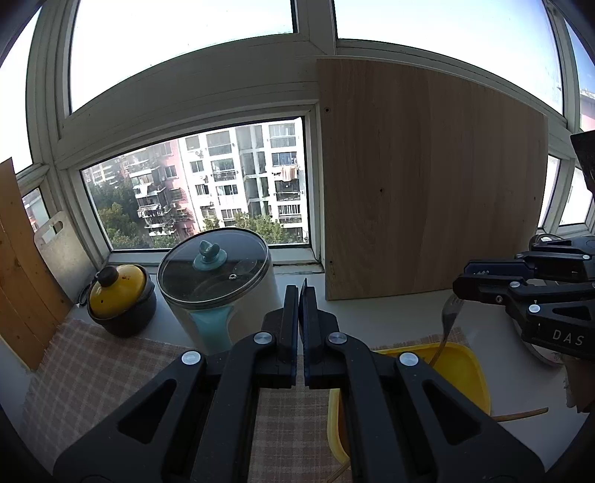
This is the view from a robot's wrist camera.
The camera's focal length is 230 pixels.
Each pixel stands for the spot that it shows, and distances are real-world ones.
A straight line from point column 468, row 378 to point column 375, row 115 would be 35 cm long.
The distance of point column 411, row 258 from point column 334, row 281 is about 15 cm.
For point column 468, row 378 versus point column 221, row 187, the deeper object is point column 221, row 187.
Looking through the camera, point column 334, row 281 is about 40 cm away.
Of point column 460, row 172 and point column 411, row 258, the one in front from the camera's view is point column 460, row 172.
